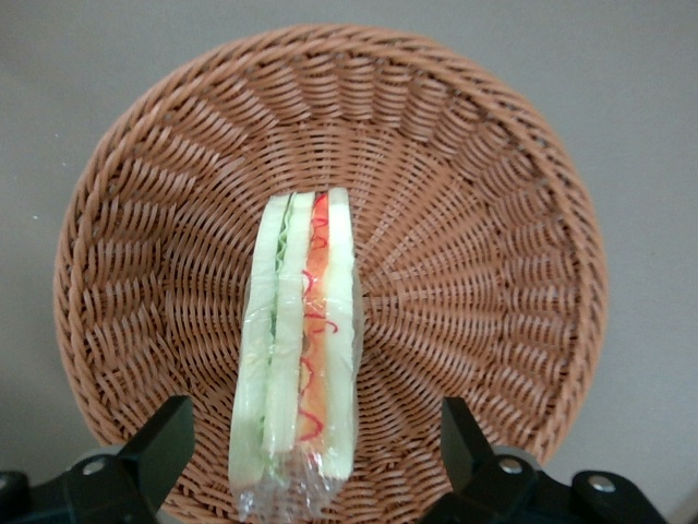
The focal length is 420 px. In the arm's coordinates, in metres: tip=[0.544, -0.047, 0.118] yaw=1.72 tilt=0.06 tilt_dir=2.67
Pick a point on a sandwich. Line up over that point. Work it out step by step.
Sandwich: at (300, 361)
Going straight down, the gripper lands at: (320, 398)
Error right in the picture ~ -0.008 m
Error up in the picture ~ 0.011 m
Picture right, in the arm's axes = (cos(yaw), sin(yaw)) = (cos(1.72), sin(1.72)) = (-0.149, 0.989)
Picture up, in the arm's axes = (-sin(yaw), cos(yaw)) = (-0.989, -0.149)
Move = error right * picture right + error up * picture up = -0.008 * (-0.149, 0.989) + 0.011 * (-0.989, -0.149) = (-0.010, -0.010) m
Target = tip + move = (0.544, -0.047) + (-0.010, -0.010) = (0.534, -0.057) m
Length of the move = sqrt((-0.010)**2 + (-0.010)**2) = 0.014 m
Already lined up (within 0.02 m)? 0.014 < 0.02, so yes
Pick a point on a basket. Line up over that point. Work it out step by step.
Basket: at (469, 218)
Going straight down, the gripper lands at: (320, 398)
Error right in the picture ~ 0.089 m
Error up in the picture ~ 0.069 m
Picture right, in the arm's axes = (cos(yaw), sin(yaw)) = (cos(1.72), sin(1.72)) = (-0.149, 0.989)
Picture up, in the arm's axes = (-sin(yaw), cos(yaw)) = (-0.989, -0.149)
Move = error right * picture right + error up * picture up = 0.089 * (-0.149, 0.989) + 0.069 * (-0.989, -0.149) = (-0.082, 0.078) m
Target = tip + move = (0.544, -0.047) + (-0.082, 0.078) = (0.462, 0.031) m
Length of the move = sqrt((-0.082)**2 + 0.078**2) = 0.113 m
Already lined up (within 0.02 m)? 0.113 >= 0.02, so no
